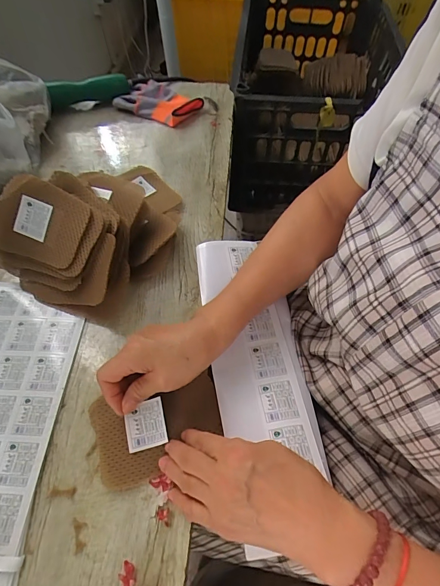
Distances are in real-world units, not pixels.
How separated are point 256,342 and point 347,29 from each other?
0.91 metres

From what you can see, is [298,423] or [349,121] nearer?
[298,423]

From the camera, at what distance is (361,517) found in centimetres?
24.9

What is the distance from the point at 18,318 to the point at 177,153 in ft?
1.16

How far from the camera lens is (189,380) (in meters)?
0.34

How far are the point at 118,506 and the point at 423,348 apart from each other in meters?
0.29

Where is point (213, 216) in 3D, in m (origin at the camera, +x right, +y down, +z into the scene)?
(-0.010, -0.111, 0.515)

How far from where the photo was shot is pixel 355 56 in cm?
89.0

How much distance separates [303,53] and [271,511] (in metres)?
1.06

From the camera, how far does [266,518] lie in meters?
0.26

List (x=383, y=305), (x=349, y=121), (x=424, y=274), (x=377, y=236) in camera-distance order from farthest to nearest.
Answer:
(x=349, y=121) > (x=377, y=236) > (x=383, y=305) > (x=424, y=274)

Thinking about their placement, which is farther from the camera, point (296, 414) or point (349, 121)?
point (349, 121)

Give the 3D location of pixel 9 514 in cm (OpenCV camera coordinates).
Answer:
(-19.2, 20.2, 32.3)

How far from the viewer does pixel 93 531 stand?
31.5 cm

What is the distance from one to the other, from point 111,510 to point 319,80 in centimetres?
100.3

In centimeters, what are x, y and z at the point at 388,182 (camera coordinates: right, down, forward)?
(12.5, -8.2, 26.2)

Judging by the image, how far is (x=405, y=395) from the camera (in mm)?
234

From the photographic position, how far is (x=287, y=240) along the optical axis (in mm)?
372

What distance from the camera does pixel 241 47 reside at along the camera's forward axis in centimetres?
74.7

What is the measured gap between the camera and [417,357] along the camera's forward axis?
0.21 metres

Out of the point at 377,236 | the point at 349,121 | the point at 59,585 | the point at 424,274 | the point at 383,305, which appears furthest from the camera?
the point at 349,121

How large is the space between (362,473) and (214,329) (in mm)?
193

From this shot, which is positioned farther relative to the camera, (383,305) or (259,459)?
(259,459)
